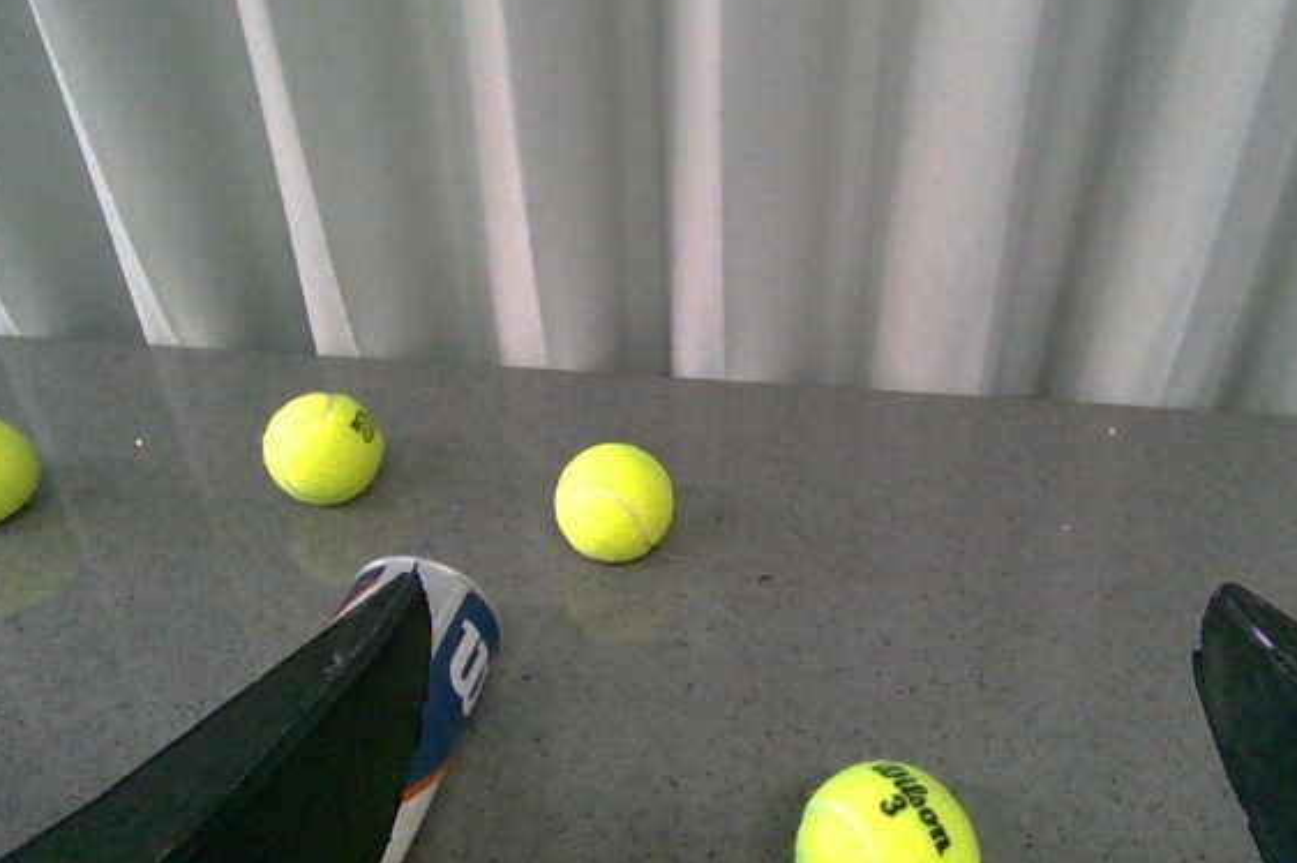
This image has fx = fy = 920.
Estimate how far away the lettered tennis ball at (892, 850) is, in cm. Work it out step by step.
True size ~ 6.6 cm
Edge pixels: (795, 850), (979, 850)
Size in the image = 979 - 795 = 184 px
Distance = focal length * true size / size in the image = 920 * 6.6 / 184 = 33.0 cm
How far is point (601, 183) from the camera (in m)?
0.676
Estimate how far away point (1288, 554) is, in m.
0.556
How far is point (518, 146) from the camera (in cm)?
63.3
